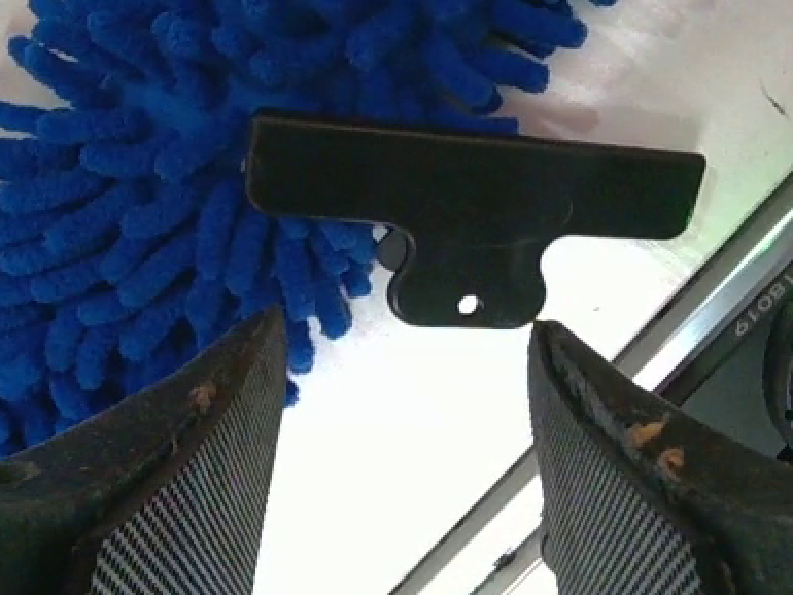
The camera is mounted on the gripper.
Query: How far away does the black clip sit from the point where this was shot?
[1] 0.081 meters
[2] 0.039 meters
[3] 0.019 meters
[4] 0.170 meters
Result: 4
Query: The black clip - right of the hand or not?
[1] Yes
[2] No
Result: 1
